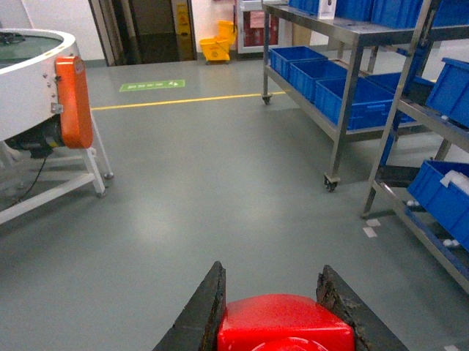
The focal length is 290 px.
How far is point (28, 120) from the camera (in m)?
1.24
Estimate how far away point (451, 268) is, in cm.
104.0
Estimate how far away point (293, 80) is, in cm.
220.0
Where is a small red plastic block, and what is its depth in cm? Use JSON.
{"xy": [279, 322], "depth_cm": 7.2}
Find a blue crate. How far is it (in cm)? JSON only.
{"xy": [447, 204], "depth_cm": 116.7}
